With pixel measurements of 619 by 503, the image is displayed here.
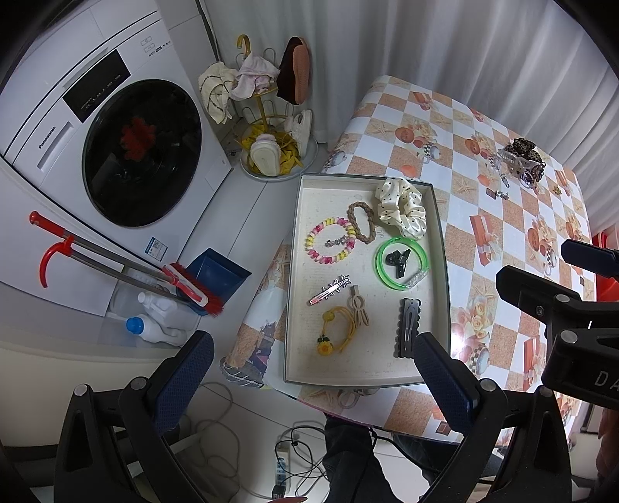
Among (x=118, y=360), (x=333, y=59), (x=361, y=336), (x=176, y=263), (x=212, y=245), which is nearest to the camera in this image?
(x=361, y=336)

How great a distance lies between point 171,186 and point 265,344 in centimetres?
73.9

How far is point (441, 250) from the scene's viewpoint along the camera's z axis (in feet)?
1.005

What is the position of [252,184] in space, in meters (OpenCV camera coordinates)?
(-0.289, -0.386, 1.083)

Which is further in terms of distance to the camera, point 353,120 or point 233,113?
point 233,113

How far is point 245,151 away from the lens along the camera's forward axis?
43.66 inches

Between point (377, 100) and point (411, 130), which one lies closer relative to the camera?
point (411, 130)

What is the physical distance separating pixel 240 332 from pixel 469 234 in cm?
40.1

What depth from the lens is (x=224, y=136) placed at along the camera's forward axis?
1.190m

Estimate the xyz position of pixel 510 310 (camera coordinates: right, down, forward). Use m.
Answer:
(0.337, 0.078, 0.297)

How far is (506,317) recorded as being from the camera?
0.294m

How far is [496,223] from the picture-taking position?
1.139ft

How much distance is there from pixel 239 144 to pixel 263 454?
1.481m

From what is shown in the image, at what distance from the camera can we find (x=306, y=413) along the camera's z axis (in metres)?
0.764

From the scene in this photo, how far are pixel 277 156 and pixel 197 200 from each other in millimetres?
393

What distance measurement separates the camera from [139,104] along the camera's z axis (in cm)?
43.8

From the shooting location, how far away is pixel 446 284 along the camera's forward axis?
0.943 feet

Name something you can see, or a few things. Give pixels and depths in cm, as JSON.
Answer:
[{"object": "desk", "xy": [483, 216], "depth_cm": 35.2}, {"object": "tray", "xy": [297, 271], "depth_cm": 33.2}]
